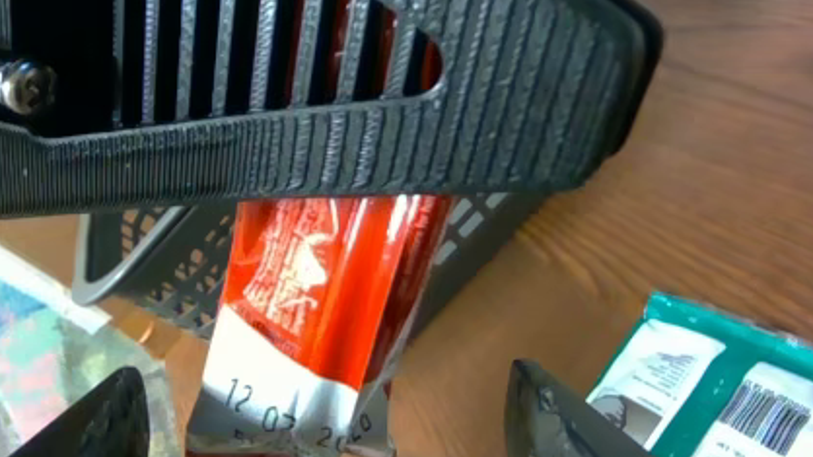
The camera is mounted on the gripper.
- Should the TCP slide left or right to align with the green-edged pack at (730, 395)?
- right
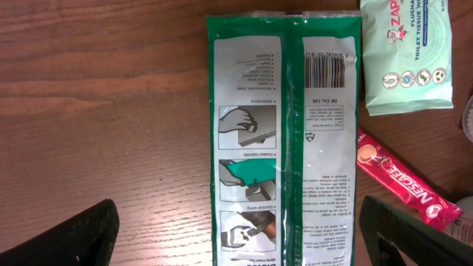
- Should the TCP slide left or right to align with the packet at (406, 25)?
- right
